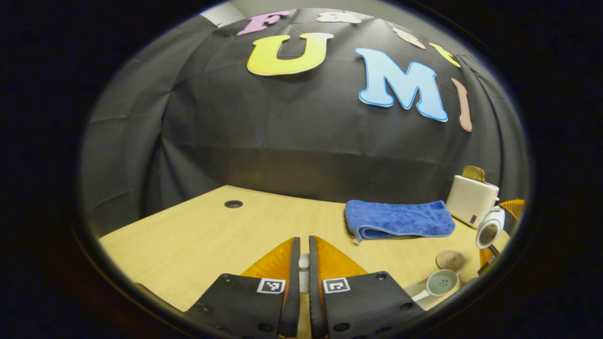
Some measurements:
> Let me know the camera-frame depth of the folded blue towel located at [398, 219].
12.9 inches
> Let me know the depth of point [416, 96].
15.1 inches
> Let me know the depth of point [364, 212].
15.5 inches
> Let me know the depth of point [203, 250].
7.8 inches
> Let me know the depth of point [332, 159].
20.1 inches
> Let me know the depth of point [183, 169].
22.5 inches
